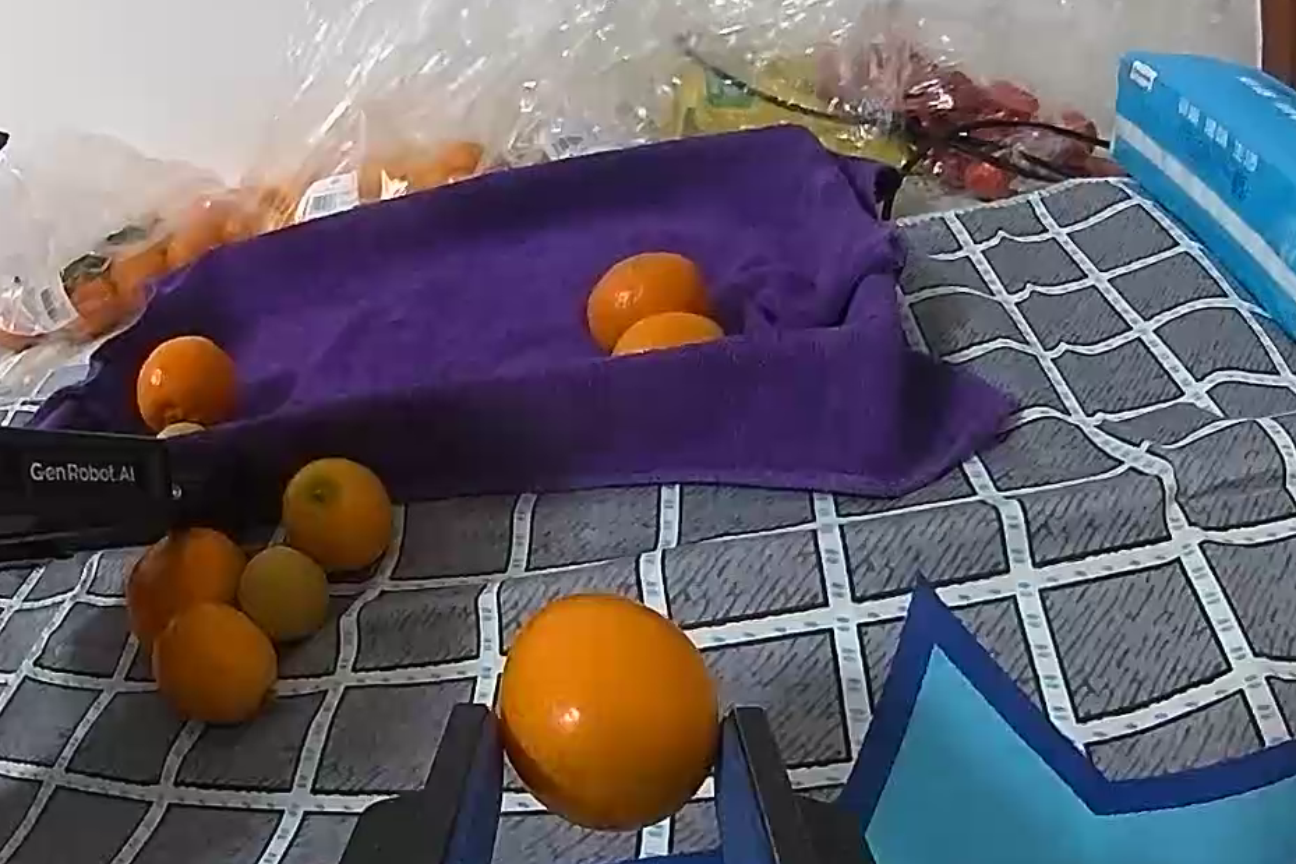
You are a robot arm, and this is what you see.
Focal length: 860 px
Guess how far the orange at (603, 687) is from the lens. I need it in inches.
4.4
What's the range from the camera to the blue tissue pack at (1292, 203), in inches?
8.0
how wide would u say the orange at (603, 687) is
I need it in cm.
3.2
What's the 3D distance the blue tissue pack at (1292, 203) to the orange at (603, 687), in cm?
27.5
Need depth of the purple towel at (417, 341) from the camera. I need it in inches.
13.7
